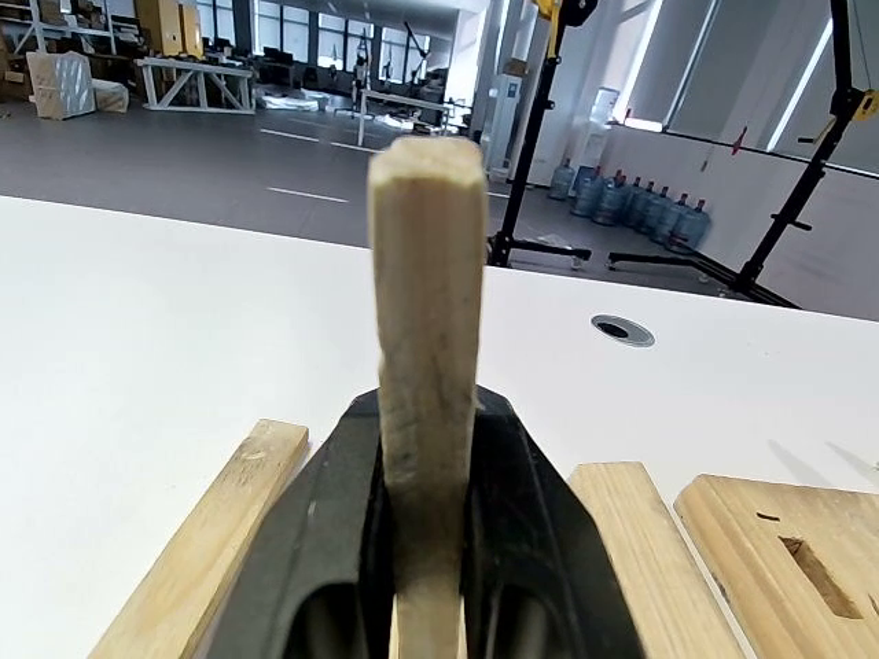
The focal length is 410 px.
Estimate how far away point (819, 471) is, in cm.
27.6
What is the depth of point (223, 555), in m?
0.158
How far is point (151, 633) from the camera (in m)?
0.134
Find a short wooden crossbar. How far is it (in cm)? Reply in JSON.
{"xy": [427, 275], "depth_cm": 5.1}
